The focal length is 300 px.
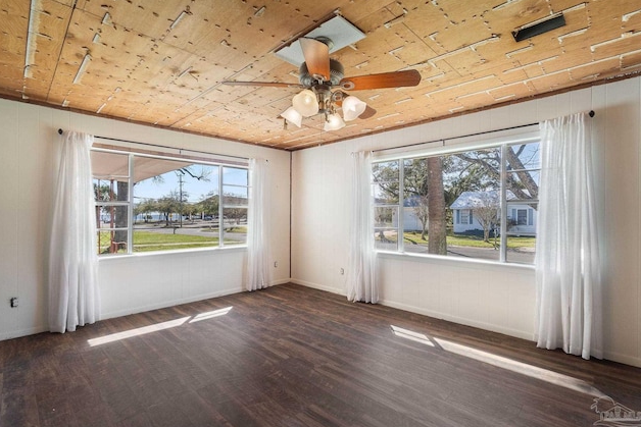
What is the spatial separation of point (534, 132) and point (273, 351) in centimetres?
378

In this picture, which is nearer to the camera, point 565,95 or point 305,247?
point 565,95

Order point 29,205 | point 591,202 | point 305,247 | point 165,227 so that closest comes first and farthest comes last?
point 591,202 < point 29,205 < point 305,247 < point 165,227

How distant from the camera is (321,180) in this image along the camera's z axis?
18.8 feet

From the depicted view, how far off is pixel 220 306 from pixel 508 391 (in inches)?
148

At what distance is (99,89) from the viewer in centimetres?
314

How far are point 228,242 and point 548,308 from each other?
16.5 feet

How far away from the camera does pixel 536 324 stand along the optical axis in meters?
3.29

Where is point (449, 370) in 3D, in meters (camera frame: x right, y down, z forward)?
(1.18, 1.44, 2.74)

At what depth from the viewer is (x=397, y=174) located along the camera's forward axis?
15.8ft

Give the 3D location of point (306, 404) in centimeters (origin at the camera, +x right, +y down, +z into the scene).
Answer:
(-10, 144, 226)

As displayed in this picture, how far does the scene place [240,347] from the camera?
10.6 feet

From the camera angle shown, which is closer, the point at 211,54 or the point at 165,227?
the point at 211,54

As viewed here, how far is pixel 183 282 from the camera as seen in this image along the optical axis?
477cm

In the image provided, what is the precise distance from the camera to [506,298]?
360 centimetres

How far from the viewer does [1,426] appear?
202 cm

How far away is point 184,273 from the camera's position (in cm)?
477

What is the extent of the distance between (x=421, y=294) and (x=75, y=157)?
4.88 metres

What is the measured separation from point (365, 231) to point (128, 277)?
3.54m

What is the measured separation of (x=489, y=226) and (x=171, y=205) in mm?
8266

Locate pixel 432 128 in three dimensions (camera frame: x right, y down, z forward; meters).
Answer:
(1.58, -1.20, 4.23)

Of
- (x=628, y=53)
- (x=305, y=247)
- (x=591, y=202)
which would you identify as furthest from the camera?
(x=305, y=247)
